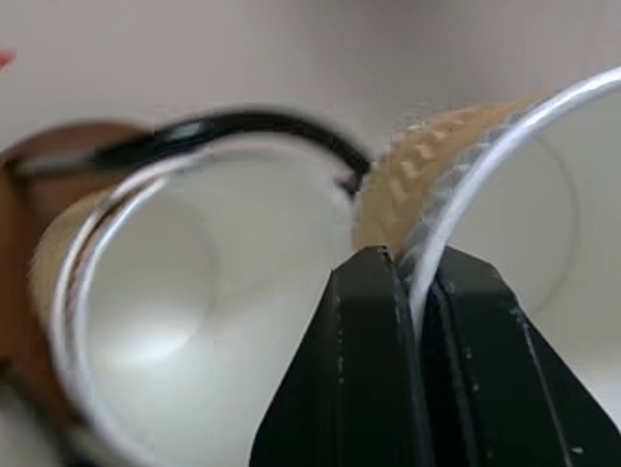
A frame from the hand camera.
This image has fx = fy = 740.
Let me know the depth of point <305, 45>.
Point <305, 45> sits about 296 mm away.
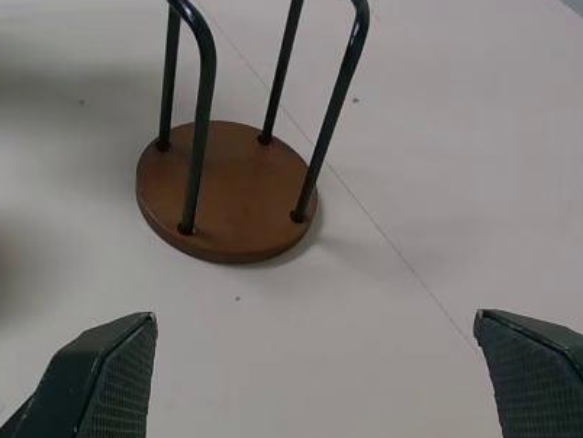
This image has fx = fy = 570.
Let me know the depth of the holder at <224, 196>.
The holder at <224, 196> sits about 322 mm away.
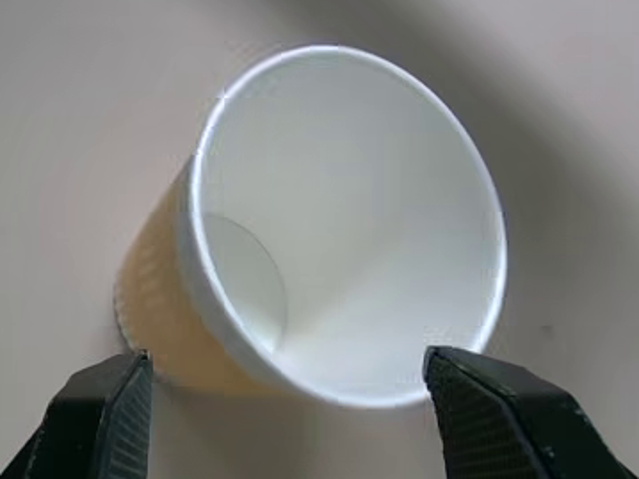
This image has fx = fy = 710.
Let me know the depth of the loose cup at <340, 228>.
The loose cup at <340, 228> sits about 191 mm away.
